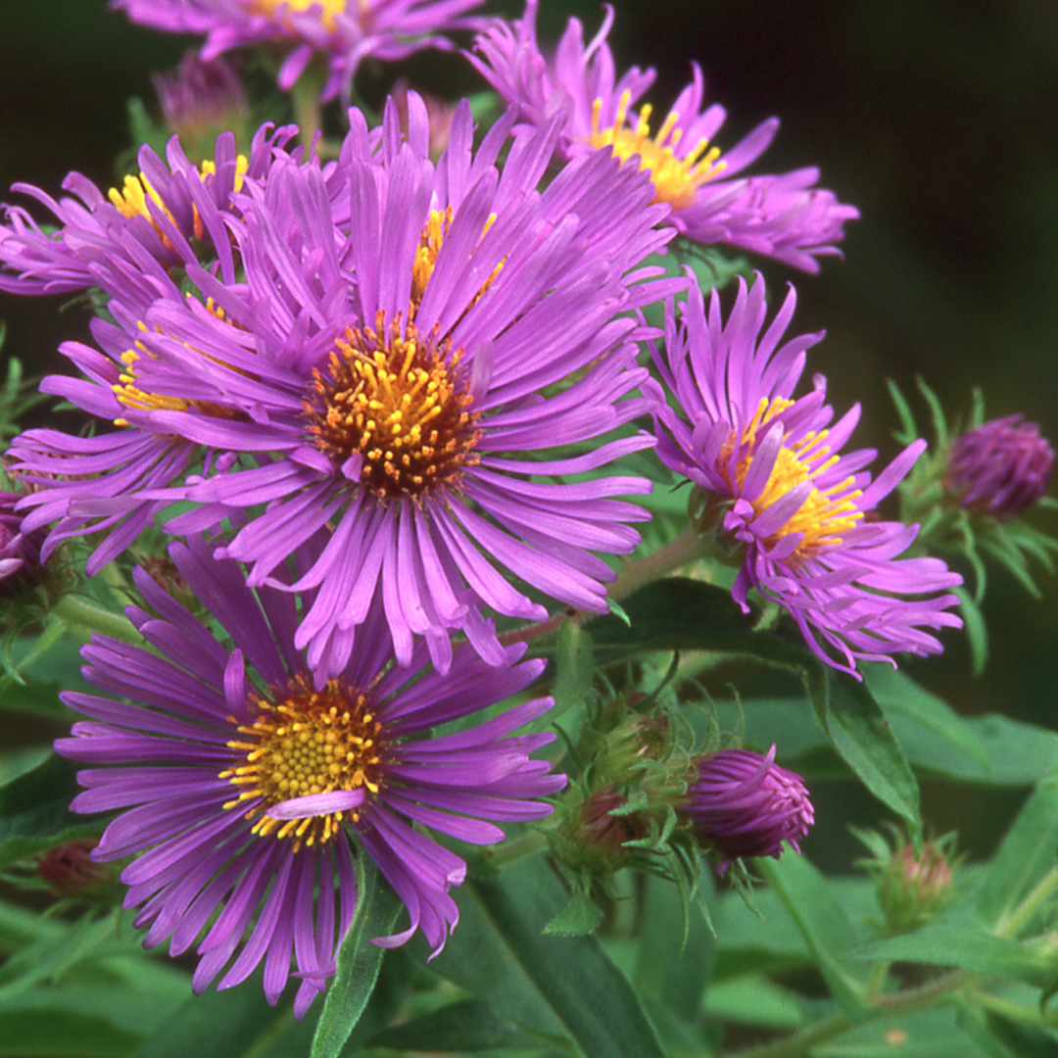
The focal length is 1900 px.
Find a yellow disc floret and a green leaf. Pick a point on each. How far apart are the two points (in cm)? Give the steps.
Yellow disc floret: pixel (394, 410), depth: about 13.8 cm
Green leaf: pixel (869, 745), depth: about 14.2 cm
Offset across the image: about 4.3 cm
Depth offset = 14.2 - 13.8 = 0.4 cm
Total distance = sqrt(offset across the image^2 + depth offset^2) = sqrt(4.3^2 + 0.4^2) = 4.3 cm
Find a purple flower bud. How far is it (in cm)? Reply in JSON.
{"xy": [747, 805], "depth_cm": 13.2}
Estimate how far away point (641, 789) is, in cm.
13.8
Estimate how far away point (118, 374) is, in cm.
13.7
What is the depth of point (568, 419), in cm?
13.3
